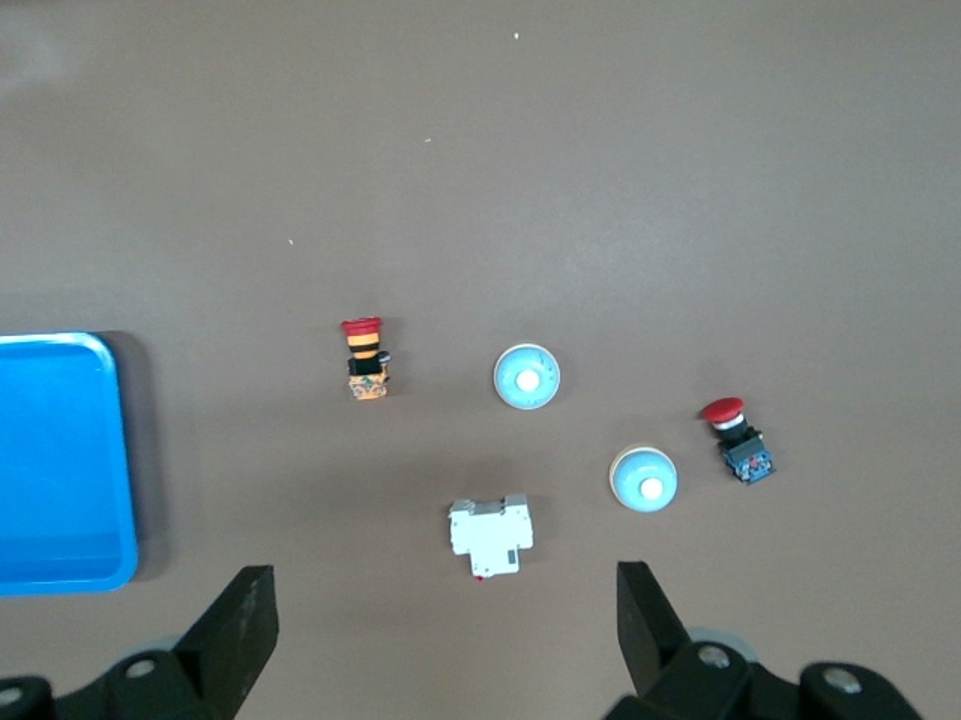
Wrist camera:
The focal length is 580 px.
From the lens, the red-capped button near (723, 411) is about 54.4 cm away.
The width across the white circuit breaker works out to 7.8 cm.
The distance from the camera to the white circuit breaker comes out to 55.6 cm.
